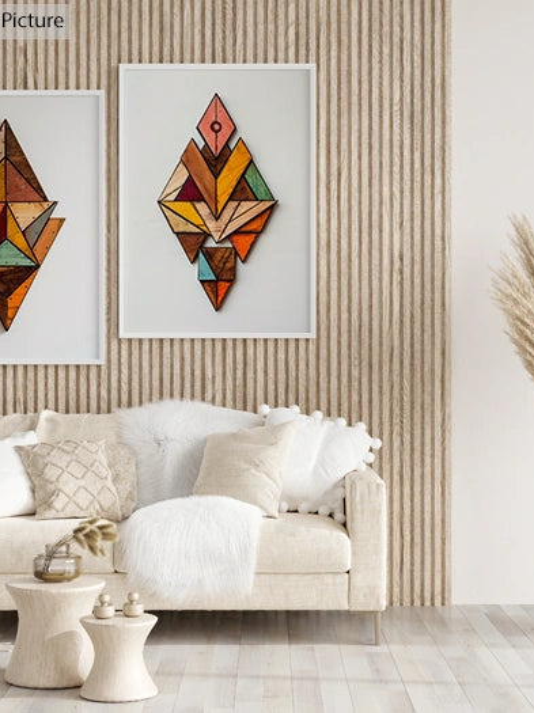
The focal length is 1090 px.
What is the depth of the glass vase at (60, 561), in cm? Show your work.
Edge pixels: (33, 564), (81, 564)
Actual size ≈ 16.0 cm
Apparent size = 81 − 33 = 48 px
Distance = focal length × actual size / apparent size = 1090 × 16.0 / 48 = 363.3 cm
